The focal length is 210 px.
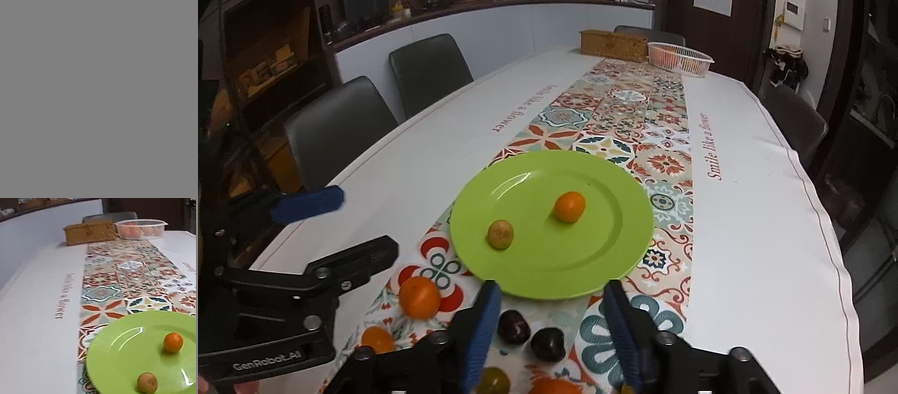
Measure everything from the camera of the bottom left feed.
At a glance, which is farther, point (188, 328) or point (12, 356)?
point (12, 356)

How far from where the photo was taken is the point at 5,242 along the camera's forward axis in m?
1.752

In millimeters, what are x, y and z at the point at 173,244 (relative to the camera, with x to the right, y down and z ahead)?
(330, -252, 917)

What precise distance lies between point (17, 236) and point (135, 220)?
126.0 centimetres

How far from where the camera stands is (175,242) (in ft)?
3.150

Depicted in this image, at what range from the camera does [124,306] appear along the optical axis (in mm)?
462

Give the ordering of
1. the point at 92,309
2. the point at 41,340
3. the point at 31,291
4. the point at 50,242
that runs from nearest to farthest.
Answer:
the point at 41,340 → the point at 92,309 → the point at 31,291 → the point at 50,242

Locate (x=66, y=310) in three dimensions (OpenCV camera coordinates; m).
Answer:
(-0.072, 0.031, 0.486)

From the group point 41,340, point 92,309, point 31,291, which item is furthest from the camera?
point 31,291

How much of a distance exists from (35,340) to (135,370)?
213mm

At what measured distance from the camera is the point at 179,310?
420 mm

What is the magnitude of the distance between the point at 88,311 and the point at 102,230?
0.707 metres

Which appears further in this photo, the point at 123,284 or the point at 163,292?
the point at 123,284

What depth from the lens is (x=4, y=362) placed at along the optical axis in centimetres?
35.7

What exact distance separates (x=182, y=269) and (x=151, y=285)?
164 millimetres

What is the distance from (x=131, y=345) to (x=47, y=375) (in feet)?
0.468

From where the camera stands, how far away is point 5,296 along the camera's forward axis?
63.7 centimetres

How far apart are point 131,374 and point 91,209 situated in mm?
1891

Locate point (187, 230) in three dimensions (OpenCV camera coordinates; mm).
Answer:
(1003, -824, 2269)

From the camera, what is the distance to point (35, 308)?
0.523m

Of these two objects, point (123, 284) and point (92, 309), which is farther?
point (123, 284)

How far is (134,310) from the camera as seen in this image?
1.456 feet

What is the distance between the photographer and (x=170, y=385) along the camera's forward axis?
0.252m
